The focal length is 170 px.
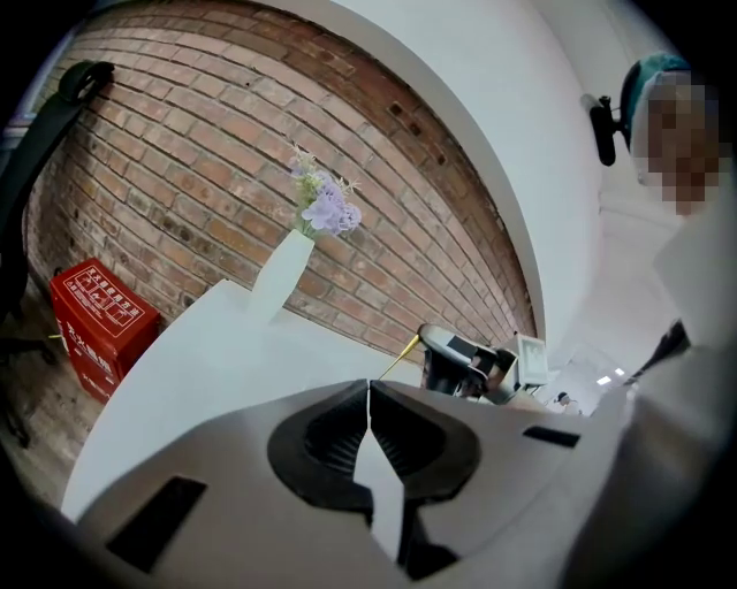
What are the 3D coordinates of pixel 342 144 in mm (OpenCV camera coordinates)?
(-64, -375, 352)

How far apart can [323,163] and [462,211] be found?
0.466 meters

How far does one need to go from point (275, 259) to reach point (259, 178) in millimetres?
229

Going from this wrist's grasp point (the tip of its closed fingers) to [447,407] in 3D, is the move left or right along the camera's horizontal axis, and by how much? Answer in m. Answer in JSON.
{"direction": "right", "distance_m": 0.028}

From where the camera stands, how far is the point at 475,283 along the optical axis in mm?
683

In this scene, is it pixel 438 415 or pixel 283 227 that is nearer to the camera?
pixel 438 415

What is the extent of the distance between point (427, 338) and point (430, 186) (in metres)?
0.464

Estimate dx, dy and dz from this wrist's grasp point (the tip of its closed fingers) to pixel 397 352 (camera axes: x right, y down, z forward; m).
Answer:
(0.115, 0.189, 0.587)

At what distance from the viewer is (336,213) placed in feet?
0.847

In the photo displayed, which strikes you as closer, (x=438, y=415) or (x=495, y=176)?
(x=438, y=415)

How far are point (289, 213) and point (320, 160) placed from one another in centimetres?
15.2

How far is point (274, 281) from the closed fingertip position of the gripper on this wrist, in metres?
0.292

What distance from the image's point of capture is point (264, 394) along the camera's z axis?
0.236 meters

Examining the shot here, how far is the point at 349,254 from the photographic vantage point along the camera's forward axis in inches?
18.66

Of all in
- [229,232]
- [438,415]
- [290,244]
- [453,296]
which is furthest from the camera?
[453,296]

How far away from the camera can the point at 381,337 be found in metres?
0.634

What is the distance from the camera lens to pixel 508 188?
1.289 ft

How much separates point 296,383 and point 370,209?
0.447 m

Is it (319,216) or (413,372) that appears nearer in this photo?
(319,216)

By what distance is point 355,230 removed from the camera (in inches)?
17.79

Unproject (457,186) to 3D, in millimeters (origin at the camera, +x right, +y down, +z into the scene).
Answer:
(295, -356, 484)

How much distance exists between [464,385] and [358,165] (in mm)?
524

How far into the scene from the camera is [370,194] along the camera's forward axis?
42.5 cm

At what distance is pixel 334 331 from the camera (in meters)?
0.559

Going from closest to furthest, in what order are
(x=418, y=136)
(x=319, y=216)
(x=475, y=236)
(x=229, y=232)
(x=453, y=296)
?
(x=319, y=216), (x=229, y=232), (x=418, y=136), (x=475, y=236), (x=453, y=296)

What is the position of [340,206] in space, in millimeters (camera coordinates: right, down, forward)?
(-45, -143, 263)

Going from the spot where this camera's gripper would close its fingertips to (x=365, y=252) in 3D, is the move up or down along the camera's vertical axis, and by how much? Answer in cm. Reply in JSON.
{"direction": "up", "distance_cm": 17.3}
